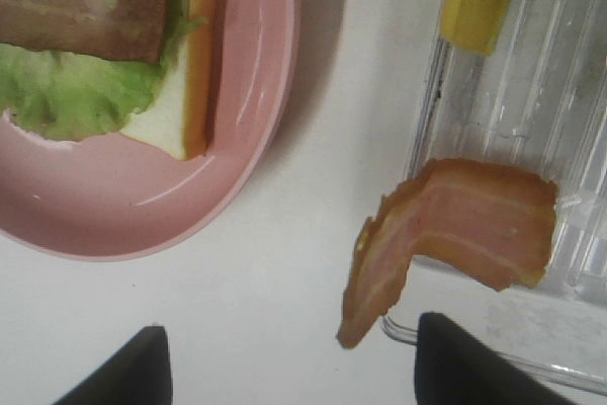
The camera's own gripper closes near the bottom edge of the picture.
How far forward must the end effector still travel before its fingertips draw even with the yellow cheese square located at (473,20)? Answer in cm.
7.8
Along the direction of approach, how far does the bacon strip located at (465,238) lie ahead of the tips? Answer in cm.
7.6
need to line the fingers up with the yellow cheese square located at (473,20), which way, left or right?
right
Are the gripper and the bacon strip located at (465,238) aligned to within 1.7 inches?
No
